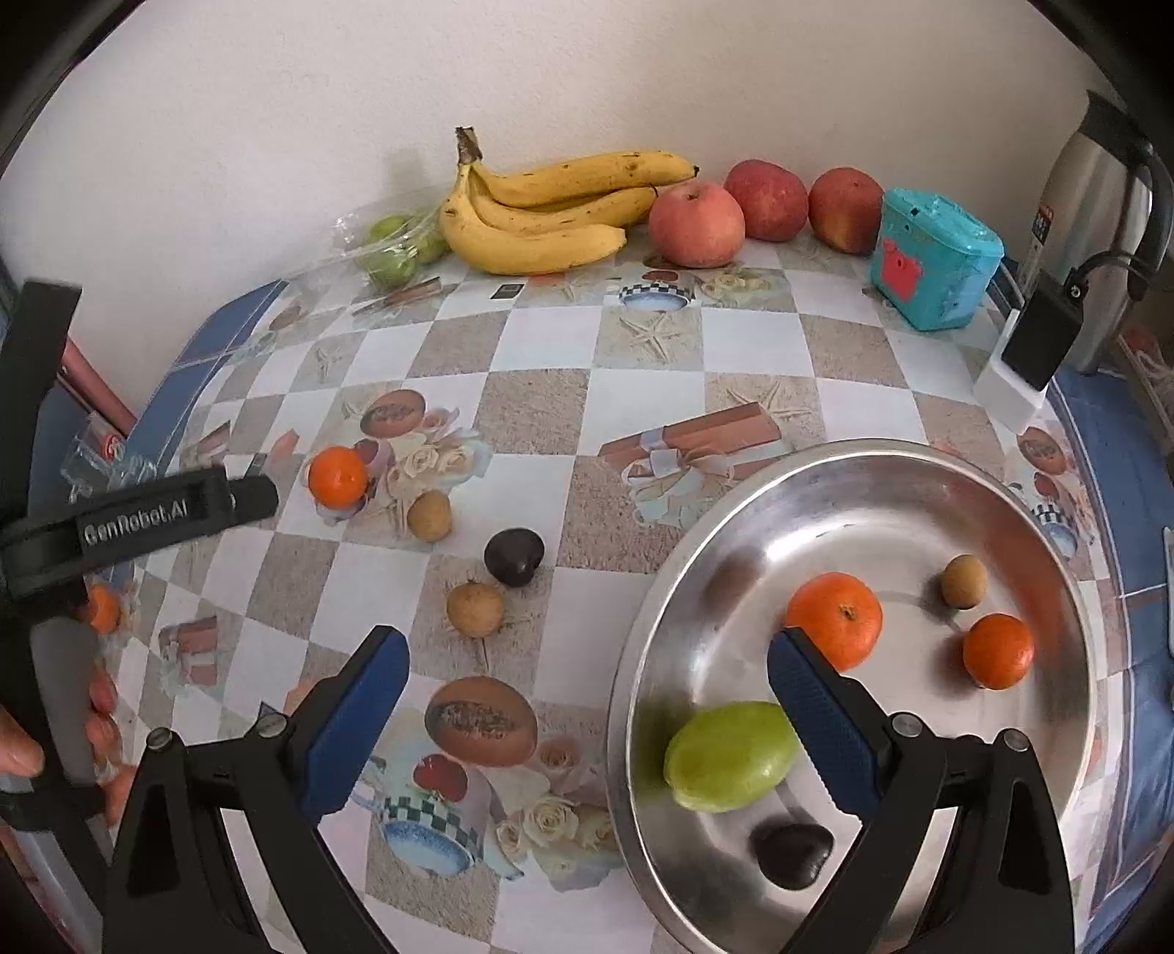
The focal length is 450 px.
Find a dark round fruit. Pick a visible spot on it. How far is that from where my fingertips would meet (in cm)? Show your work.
Where the fingertips would meet: pixel (588, 629), depth ≈ 12.9 cm
Dark round fruit: pixel (515, 551), depth ≈ 19.4 cm
Ahead = object depth − fingertip depth = 19.4 − 12.9 = 6.5 cm
Right of the fingertips ≈ -3.1 cm
Down from the fingertips ≈ -1.6 cm
Straight-line distance = √(ahead² + right² + down²) = √(6.5² + (-3.1)² + (-1.6)²) = 7.4 cm
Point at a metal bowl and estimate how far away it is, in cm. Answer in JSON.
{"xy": [882, 511], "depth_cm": 17.9}
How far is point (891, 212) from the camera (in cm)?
20.3
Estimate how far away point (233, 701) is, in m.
0.194
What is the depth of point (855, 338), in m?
0.241
